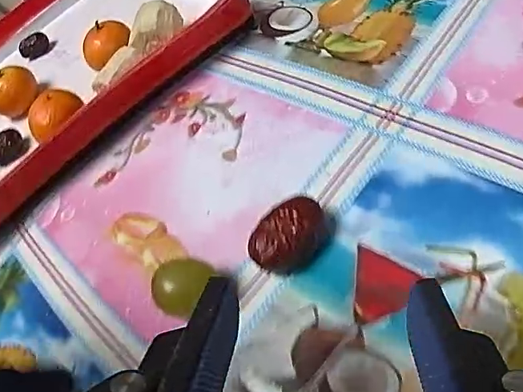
The red date is the target. Which way does the green fruit located at (182, 283) have to move in the image to reach it, right or left?
(1) right (2) left
(1) right
which direction does the red tray located at (3, 205) need to be dragged to reach the red date, right or left?
(1) right (2) left
(1) right
Is the red date narrow enough to be grasped by fingers that can open only to 17 millimetres?
(1) No (2) Yes
(1) No
Which vertical direction in the frame gets the red tray located at (3, 205) over to the green fruit located at (182, 283)?
(1) down (2) up
(1) down
